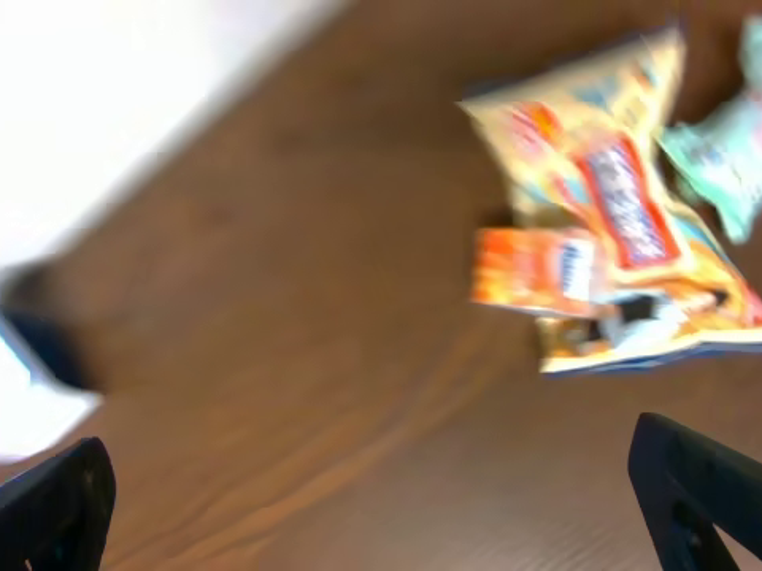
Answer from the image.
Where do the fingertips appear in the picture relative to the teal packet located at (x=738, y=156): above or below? Below.
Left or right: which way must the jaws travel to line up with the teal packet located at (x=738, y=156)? Right.
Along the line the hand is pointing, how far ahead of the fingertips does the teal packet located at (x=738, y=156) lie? 248 mm.
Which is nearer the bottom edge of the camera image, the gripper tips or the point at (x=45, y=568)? The point at (x=45, y=568).
